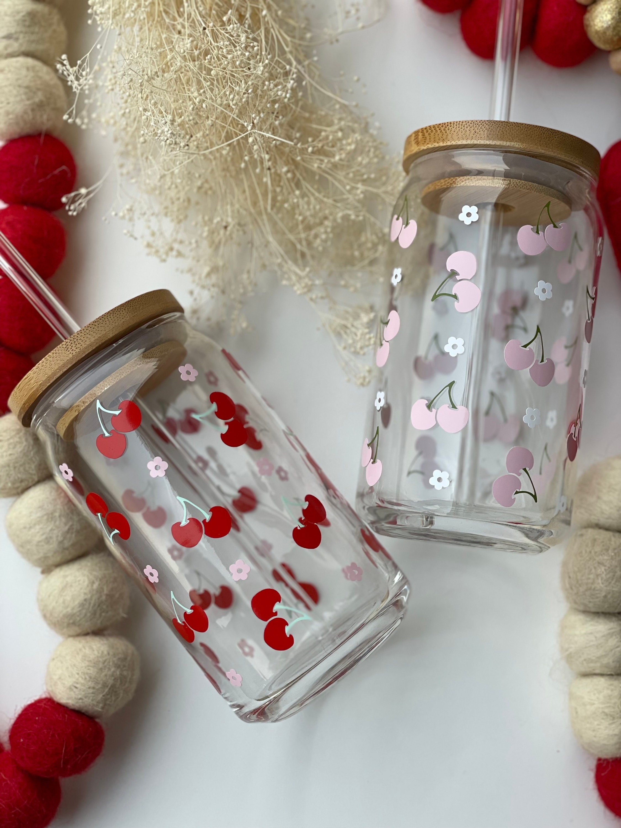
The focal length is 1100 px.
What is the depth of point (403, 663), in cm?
44.2
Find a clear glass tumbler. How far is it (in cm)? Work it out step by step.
Location: (483, 336)
Opposite edges: (460, 541), (510, 124)
Span in pixels = sqrt((510 - 460)^2 + (541 - 124)^2) = 420 px
Actual span ≈ 15.3 cm
Depth = focal length * actual span / span in pixels = 1100 * 15.3 / 420 = 40.1 cm
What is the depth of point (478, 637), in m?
0.44
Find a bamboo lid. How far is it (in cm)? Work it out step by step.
Location: (503, 141)
Opposite edges: (408, 136), (595, 149)
Span in pixels = sqrt((595 - 408)^2 + (149 - 136)^2) = 187 px
Actual span ≈ 6.5 cm
Depth = focal length * actual span / span in pixels = 1100 * 6.5 / 187 = 38.2 cm
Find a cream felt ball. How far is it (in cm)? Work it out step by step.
Location: (49, 527)
Opposite edges: (14, 503), (86, 551)
Span in pixels = sqrt((86 - 14)^2 + (551 - 503)^2) = 87 px
Actual span ≈ 3.3 cm
Depth = focal length * actual span / span in pixels = 1100 * 3.3 / 87 = 41.7 cm
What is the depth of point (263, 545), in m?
0.42
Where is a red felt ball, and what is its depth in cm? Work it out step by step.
Location: (55, 739)
Opposite edges: (9, 733), (103, 746)
Span in pixels = sqrt((103 - 9)^2 + (746 - 733)^2) = 95 px
Actual span ≈ 3.5 cm
Depth = focal length * actual span / span in pixels = 1100 * 3.5 / 95 = 40.5 cm
